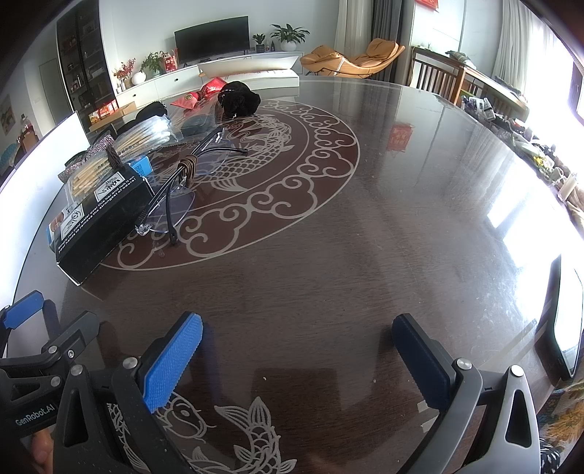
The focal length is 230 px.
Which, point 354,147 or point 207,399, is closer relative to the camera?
point 207,399

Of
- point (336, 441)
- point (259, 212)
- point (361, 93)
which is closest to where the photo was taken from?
point (336, 441)

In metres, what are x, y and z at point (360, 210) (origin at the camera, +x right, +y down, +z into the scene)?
(0.047, -0.029, 0.156)

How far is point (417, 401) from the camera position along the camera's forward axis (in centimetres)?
8.3

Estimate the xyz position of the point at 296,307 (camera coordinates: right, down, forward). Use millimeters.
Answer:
(1, 30, 116)

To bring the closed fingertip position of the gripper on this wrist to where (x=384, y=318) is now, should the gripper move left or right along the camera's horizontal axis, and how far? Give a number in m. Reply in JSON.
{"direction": "right", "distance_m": 0.047}

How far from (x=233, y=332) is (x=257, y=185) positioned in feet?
0.375

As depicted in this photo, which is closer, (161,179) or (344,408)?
(344,408)

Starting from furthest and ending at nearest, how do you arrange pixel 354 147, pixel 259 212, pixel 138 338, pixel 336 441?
1. pixel 354 147
2. pixel 259 212
3. pixel 138 338
4. pixel 336 441

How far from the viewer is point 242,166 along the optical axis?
18.8 cm

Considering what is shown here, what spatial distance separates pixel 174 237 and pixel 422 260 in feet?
0.551

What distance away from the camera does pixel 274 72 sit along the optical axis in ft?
1.202

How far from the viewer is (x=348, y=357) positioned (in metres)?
0.100

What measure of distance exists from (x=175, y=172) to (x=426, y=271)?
0.189 metres

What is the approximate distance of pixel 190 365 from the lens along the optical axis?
0.096 meters

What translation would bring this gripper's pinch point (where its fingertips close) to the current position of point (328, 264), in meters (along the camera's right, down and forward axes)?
(0.018, -0.028, 0.002)

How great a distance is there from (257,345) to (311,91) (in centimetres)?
41.6

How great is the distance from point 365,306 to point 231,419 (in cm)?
9.1

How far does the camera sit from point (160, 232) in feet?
0.474

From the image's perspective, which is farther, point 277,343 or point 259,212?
point 259,212

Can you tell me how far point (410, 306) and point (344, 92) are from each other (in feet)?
1.314

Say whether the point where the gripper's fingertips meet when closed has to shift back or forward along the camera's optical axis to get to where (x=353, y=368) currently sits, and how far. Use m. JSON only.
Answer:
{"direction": "back", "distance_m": 0.032}

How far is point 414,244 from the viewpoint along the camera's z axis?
0.140 m

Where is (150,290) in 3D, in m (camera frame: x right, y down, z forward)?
(-0.091, 0.025, 0.119)

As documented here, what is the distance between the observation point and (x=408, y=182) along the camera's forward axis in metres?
0.180

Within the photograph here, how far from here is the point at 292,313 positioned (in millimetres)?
114

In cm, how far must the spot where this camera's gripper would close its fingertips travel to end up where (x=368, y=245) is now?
6.1
